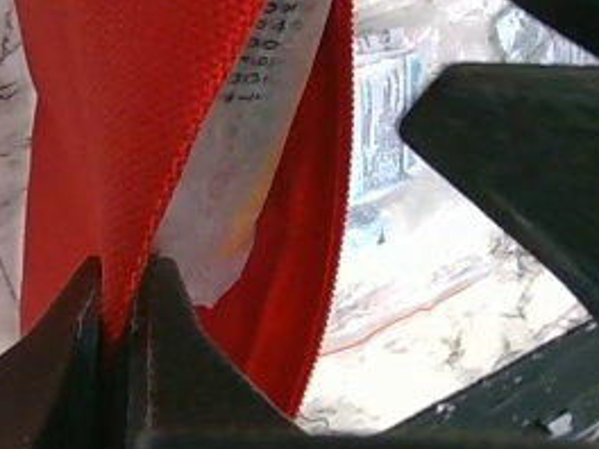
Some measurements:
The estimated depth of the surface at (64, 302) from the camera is 116 mm.
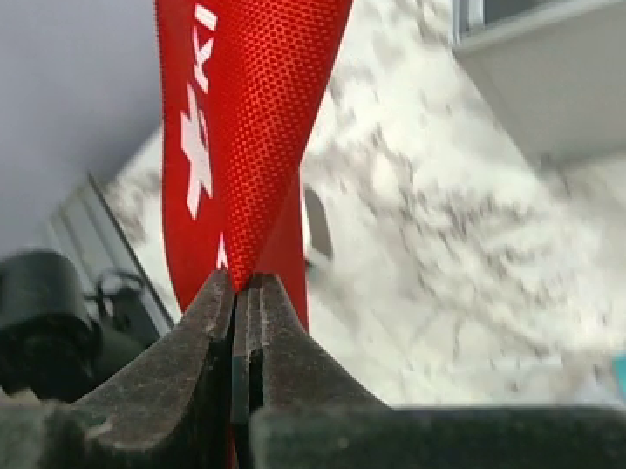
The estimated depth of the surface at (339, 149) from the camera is 526 mm.
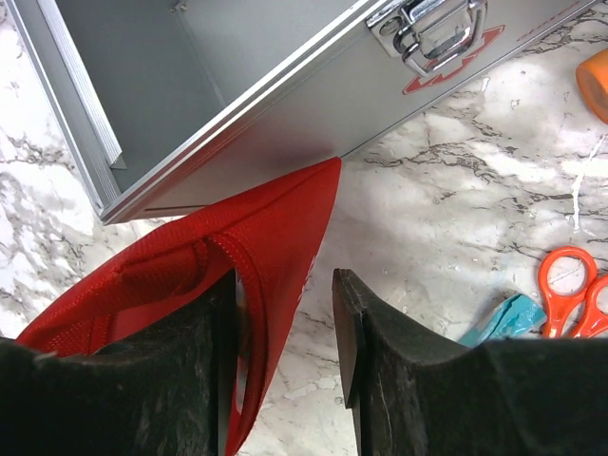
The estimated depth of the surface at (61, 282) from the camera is 342 mm.
